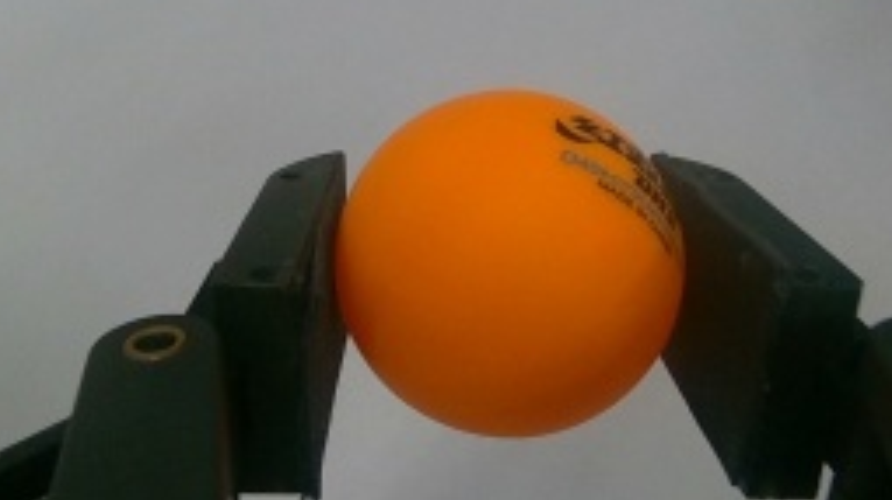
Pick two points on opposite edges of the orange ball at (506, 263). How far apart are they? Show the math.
Real size ≈ 4.0 cm
Edges: (337, 263), (683, 263)
Size in the image = 683 - 337 = 346 px
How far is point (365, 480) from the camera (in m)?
0.202
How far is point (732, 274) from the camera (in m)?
0.082
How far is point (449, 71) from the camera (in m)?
0.259
